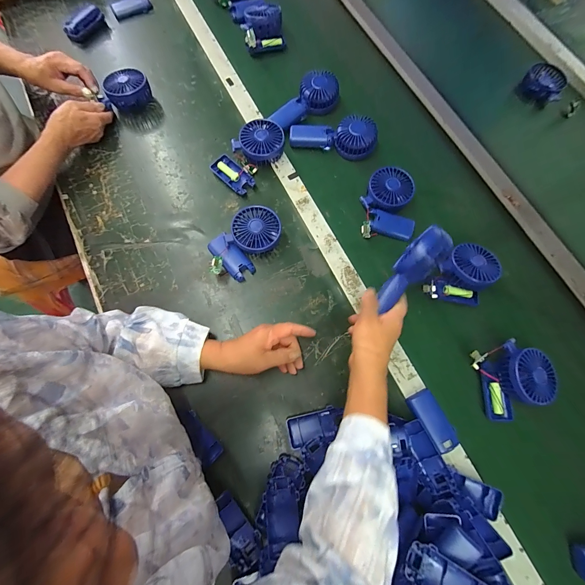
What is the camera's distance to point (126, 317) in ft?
1.410

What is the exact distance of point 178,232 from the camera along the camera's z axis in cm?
53.6

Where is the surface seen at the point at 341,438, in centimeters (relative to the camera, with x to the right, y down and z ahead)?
(5.6, 16.7, 32.4)

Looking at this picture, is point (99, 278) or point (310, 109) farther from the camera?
point (310, 109)

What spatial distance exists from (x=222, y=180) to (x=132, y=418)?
1.472 feet

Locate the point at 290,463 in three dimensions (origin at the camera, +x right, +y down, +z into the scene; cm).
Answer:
(-0.4, 26.0, 43.0)

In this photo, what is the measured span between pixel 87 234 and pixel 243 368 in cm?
39.7

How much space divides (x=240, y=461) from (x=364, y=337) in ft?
0.885

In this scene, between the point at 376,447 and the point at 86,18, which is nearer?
the point at 376,447

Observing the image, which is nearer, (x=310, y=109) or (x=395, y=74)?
(x=310, y=109)

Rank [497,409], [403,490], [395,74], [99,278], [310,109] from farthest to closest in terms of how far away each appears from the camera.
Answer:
[395,74] → [310,109] → [99,278] → [497,409] → [403,490]

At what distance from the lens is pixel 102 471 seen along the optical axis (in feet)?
0.781

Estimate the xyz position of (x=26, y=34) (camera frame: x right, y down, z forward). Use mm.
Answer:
(-623, -604, 660)

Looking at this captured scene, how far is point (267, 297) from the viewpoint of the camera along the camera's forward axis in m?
0.509

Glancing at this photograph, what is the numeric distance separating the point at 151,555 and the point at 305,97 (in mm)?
750

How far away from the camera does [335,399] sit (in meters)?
0.458

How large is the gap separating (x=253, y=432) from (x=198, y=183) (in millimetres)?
472

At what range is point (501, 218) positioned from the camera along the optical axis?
570 millimetres

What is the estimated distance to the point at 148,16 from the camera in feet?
2.249

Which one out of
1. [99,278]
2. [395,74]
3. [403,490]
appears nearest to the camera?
[403,490]

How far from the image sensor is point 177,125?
602mm

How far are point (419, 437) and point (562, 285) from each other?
1.314 ft

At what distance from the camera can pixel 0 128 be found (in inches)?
19.74
